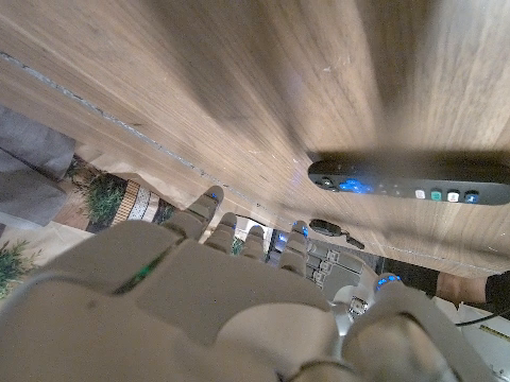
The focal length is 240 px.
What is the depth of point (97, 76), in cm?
19.9
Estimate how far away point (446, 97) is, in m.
0.11
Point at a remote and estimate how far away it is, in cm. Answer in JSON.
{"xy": [472, 184], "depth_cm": 14.4}
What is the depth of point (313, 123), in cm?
16.8
